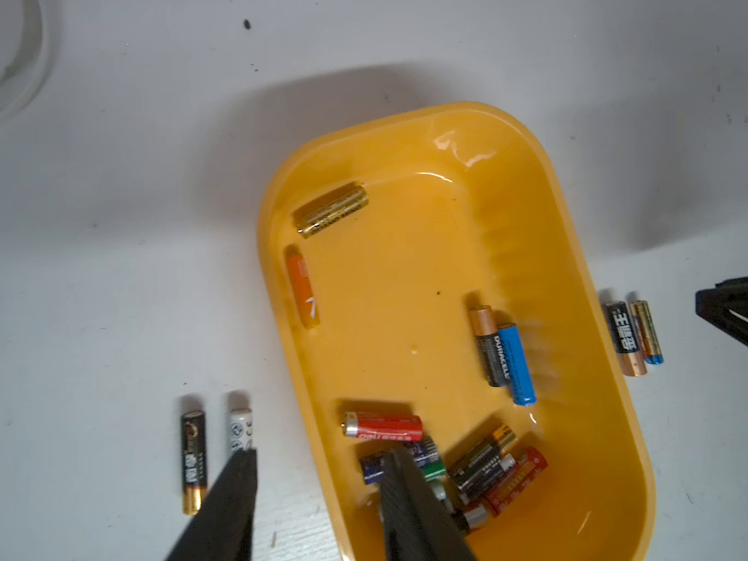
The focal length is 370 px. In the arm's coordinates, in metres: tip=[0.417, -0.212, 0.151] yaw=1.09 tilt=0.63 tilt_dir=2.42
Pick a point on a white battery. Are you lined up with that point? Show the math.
White battery: at (242, 427)
Going straight down, the gripper lands at: (295, 398)
Offset right in the picture ≈ -0.025 m
Offset up in the picture ≈ -0.025 m
Picture right, in the arm's axes = (cos(yaw), sin(yaw)) = (cos(1.09), sin(1.09)) = (0.462, 0.887)
Picture up, in the arm's axes = (-sin(yaw), cos(yaw)) = (-0.887, 0.462)
Move = offset right * picture right + offset up * picture up = -0.025 * (0.462, 0.887) + (-0.025) * (-0.887, 0.462) = (0.011, -0.034) m
New position = tip + move = (0.417, -0.212) + (0.011, -0.034) = (0.428, -0.246) m
Distance to move = sqrt(0.011^2 + (-0.034)^2) = 0.036 m
Lined up (within 0.02 m)? 0.036 >= 0.02, so no
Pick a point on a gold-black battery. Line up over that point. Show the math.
Gold-black battery: at (194, 449)
Going straight down, the gripper lands at: (295, 398)
Offset right in the picture ≈ -0.051 m
Offset up in the picture ≈ -0.036 m
Picture right, in the arm's axes = (cos(yaw), sin(yaw)) = (cos(1.09), sin(1.09)) = (0.462, 0.887)
Picture up, in the arm's axes = (-sin(yaw), cos(yaw)) = (-0.887, 0.462)
Move = offset right * picture right + offset up * picture up = -0.051 * (0.462, 0.887) + (-0.036) * (-0.887, 0.462) = (0.008, -0.062) m
New position = tip + move = (0.417, -0.212) + (0.008, -0.062) = (0.425, -0.274) m
Distance to move = sqrt(0.008^2 + (-0.062)^2) = 0.063 m
Lined up already (within 0.02 m)? 0.063 >= 0.02, so no
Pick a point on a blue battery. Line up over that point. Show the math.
Blue battery: at (522, 390)
Going straight down, the gripper lands at: (295, 398)
Offset right in the picture ≈ 0.150 m
Offset up in the picture ≈ -0.012 m, ignoring height (the point only appears above the landing spot because of the viewpoint)
Picture right, in the arm's axes = (cos(yaw), sin(yaw)) = (cos(1.09), sin(1.09)) = (0.462, 0.887)
Picture up, in the arm's axes = (-sin(yaw), cos(yaw)) = (-0.887, 0.462)
Move = offset right * picture right + offset up * picture up = 0.150 * (0.462, 0.887) + (-0.012) * (-0.887, 0.462) = (0.080, 0.128) m
New position = tip + move = (0.417, -0.212) + (0.080, 0.128) = (0.497, -0.084) m
Distance to move = sqrt(0.080^2 + 0.128^2) = 0.151 m
Lined up already (within 0.02 m)? 0.151 >= 0.02, so no
